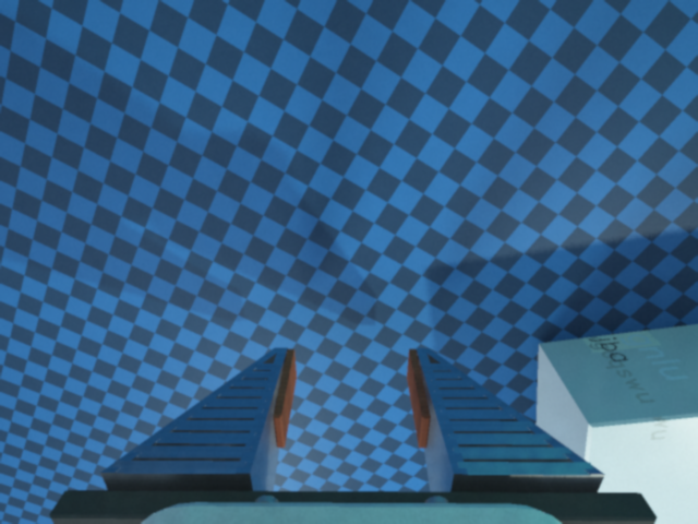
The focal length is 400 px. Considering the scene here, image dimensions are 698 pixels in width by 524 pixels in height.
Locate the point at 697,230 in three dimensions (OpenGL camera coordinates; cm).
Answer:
(11.0, 1.0, -12.7)

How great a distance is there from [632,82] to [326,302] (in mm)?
111

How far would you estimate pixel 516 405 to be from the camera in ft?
0.534

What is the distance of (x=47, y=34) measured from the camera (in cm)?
10.8

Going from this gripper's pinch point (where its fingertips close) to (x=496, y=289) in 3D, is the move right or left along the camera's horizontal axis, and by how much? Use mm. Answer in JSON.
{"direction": "right", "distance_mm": 50}

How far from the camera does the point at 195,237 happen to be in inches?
5.27

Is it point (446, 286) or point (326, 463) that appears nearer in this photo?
point (446, 286)

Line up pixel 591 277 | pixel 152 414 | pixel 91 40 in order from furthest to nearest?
pixel 152 414, pixel 591 277, pixel 91 40

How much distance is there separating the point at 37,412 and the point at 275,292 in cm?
12.5

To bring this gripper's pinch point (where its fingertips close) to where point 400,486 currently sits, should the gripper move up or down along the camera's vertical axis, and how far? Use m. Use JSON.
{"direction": "down", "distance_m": 0.071}

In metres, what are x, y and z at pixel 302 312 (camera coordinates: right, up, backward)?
(-0.017, -0.018, -0.146)

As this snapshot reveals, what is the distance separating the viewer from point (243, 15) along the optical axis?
0.344 ft

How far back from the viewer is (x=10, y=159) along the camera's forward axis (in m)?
0.124

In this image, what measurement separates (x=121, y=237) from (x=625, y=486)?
181 millimetres

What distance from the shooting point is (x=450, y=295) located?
5.54 inches

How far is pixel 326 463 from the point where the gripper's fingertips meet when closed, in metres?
0.074

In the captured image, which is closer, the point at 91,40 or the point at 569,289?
the point at 91,40

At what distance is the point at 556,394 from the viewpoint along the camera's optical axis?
137 millimetres

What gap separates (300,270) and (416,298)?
0.042m

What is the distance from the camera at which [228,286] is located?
0.466 ft

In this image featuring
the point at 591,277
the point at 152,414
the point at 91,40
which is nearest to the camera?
the point at 91,40

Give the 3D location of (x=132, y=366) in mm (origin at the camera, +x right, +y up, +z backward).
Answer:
(-86, -41, -160)

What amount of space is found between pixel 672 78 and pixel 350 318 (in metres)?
0.118

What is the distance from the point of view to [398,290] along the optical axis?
0.461 ft

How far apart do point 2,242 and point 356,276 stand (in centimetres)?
12.1

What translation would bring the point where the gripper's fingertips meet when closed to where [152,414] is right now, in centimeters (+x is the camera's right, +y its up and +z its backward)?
(-8.5, -3.1, -3.5)
